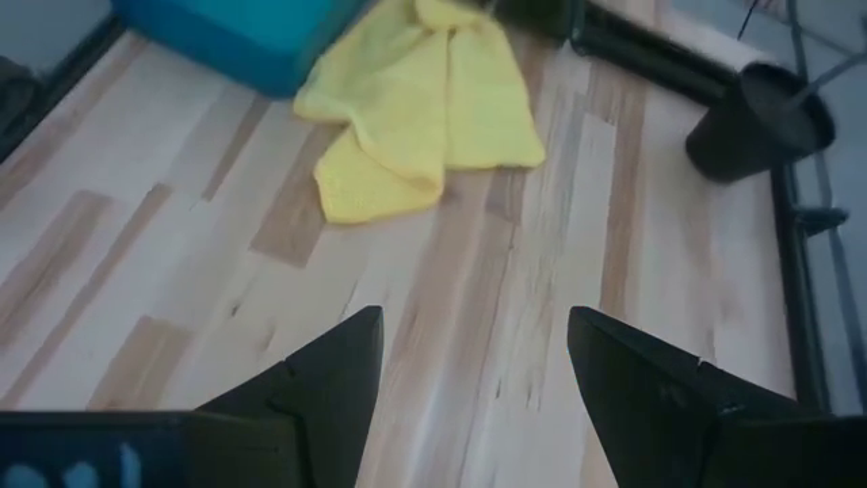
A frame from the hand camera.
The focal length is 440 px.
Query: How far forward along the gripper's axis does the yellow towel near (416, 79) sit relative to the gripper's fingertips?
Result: around 380 millimetres
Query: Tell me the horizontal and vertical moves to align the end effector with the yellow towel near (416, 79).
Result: 30 millimetres to the left / 59 millimetres up
